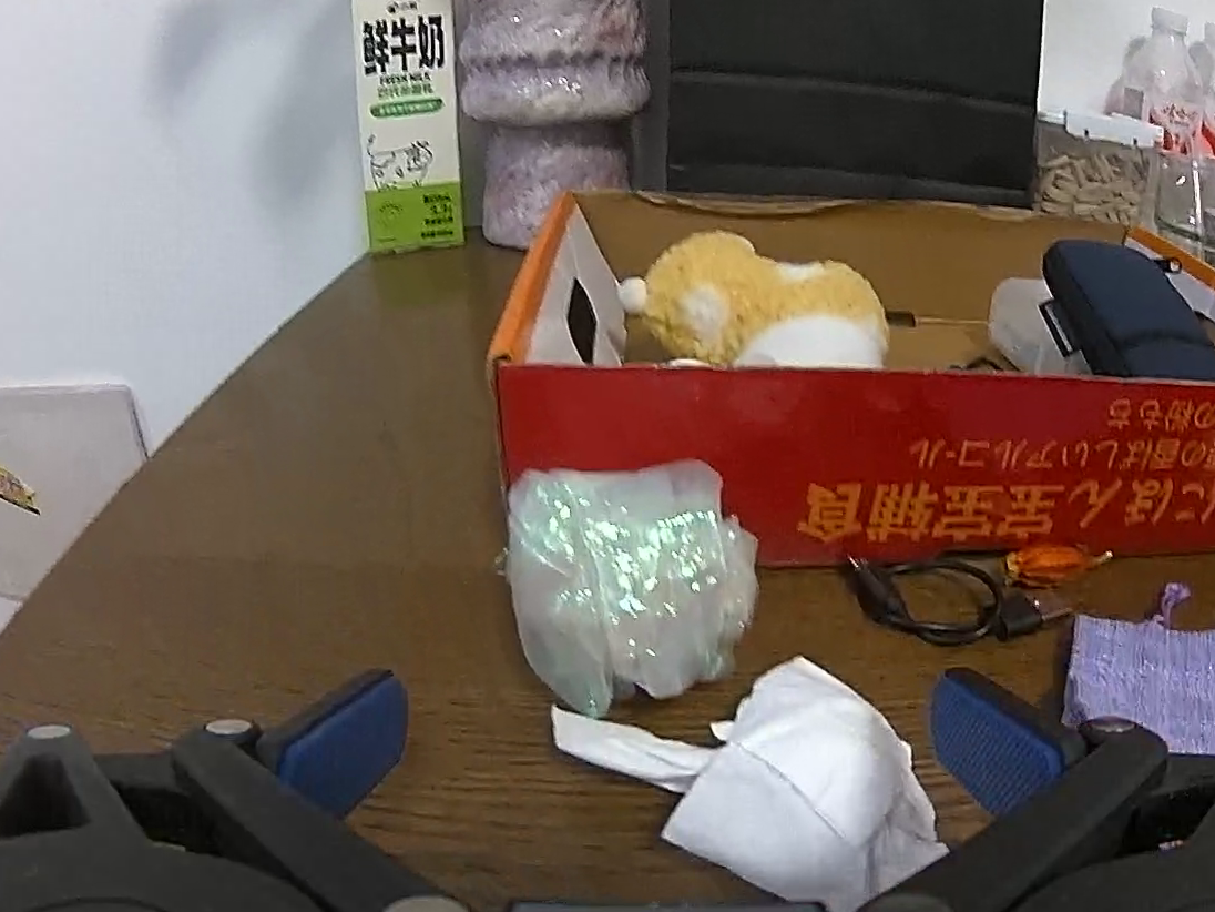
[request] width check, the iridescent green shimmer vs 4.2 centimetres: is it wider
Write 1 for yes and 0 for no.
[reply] 1
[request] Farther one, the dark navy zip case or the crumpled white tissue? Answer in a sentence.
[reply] The dark navy zip case is more distant.
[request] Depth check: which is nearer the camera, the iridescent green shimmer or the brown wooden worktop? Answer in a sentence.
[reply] The iridescent green shimmer is the nearer one.
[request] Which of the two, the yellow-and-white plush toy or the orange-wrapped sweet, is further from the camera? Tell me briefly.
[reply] Probably the yellow-and-white plush toy.
